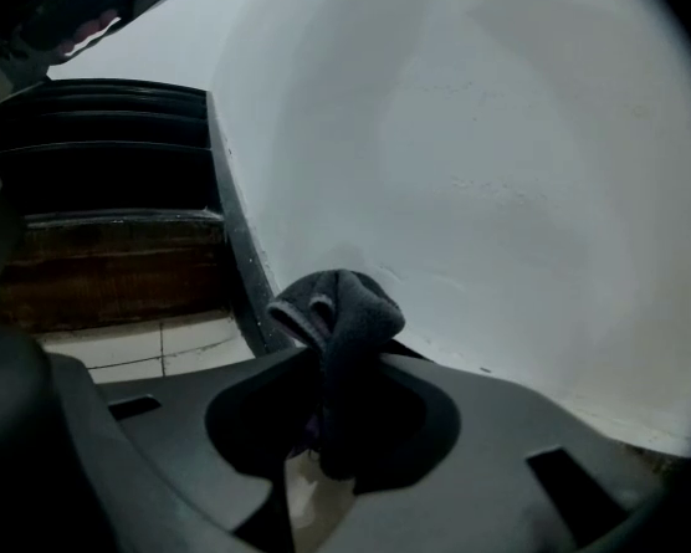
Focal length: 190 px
Q1. Order the spot at pixel 260,234 and the spot at pixel 445,93 by distance to the camera: which is closest?
A1. the spot at pixel 445,93

Q2. Which has more distance from the camera: the spot at pixel 298,113 or the spot at pixel 174,229?
A2. the spot at pixel 174,229

Q3. Is distance camera to the spot at pixel 428,211 smaller than 3 inches?
A3. no

Q4. Compute the depth of the spot at pixel 329,129 in camera coordinates. I need it in inches.
A4. 6 inches

Q5. Using depth, how far is the spot at pixel 298,113 from the spot at pixel 174,229? I need it in inches.
A5. 9 inches

Q6. How far are the spot at pixel 260,234 and the spot at pixel 445,93 from each other? I need it in inches.
A6. 10 inches

Q7. If I'm looking through this camera, how far away is the spot at pixel 399,154? I need it in inches.
A7. 4 inches

